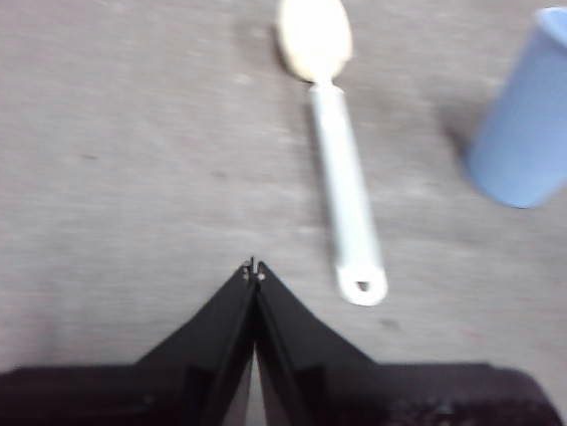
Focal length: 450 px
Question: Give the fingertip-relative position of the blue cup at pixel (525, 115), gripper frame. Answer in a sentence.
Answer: To touch the blue cup at pixel (525, 115), the robot must shift its gripper 0.159 m to the right, 0.016 m up and 0.151 m forward.

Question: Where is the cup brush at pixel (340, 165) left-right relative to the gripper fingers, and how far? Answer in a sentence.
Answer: The sideways correction needed to align the end effector with the cup brush at pixel (340, 165) is 0.052 m to the right.

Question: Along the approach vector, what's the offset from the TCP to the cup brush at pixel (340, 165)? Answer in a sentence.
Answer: The gripper's remaining advance to be level with the cup brush at pixel (340, 165) is 0.144 m.

